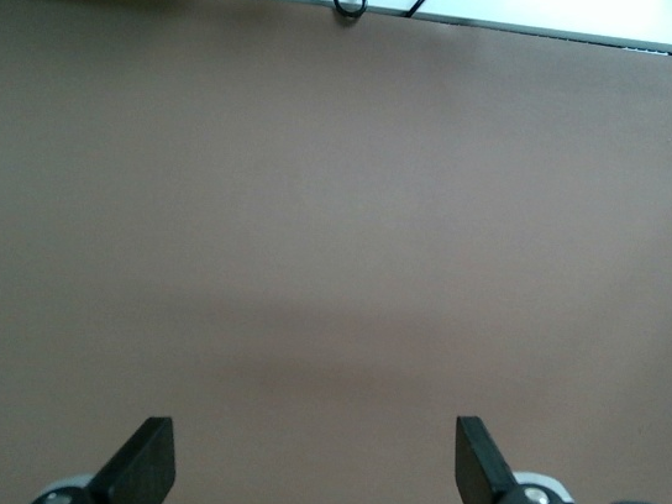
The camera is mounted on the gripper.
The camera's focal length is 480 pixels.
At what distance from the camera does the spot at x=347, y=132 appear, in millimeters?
558
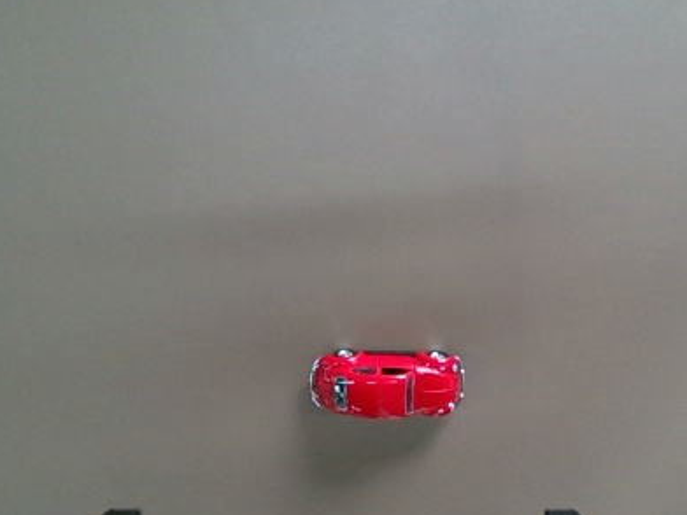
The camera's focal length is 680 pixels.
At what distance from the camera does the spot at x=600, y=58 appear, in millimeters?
447
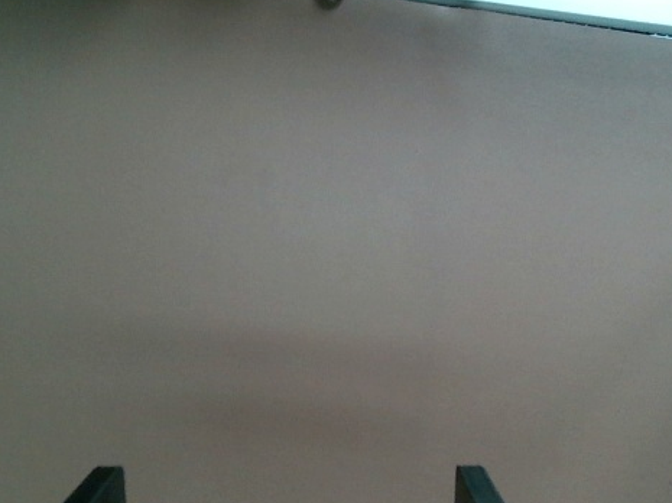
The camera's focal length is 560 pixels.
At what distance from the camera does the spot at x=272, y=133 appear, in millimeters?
562
